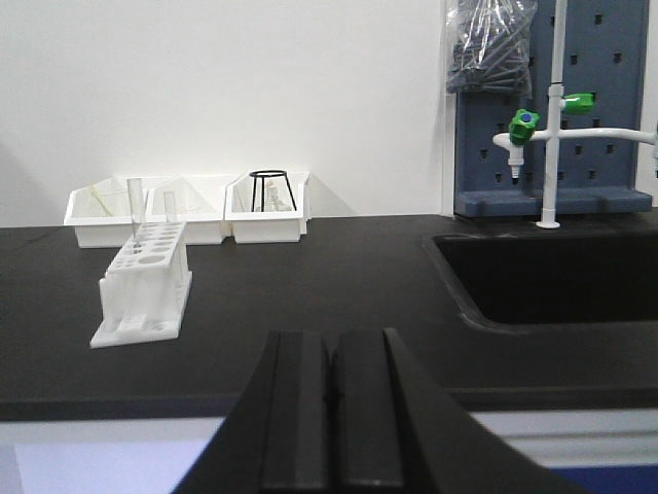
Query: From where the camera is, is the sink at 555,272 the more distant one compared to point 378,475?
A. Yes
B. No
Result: A. Yes
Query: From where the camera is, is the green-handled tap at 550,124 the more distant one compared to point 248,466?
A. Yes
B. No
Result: A. Yes
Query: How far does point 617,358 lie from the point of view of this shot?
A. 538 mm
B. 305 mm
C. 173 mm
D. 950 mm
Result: A. 538 mm
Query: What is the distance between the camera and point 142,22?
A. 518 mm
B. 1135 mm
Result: B. 1135 mm
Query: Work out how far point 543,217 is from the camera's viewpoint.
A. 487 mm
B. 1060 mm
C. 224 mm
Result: B. 1060 mm
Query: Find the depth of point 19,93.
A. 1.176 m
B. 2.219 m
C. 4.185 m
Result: A. 1.176 m
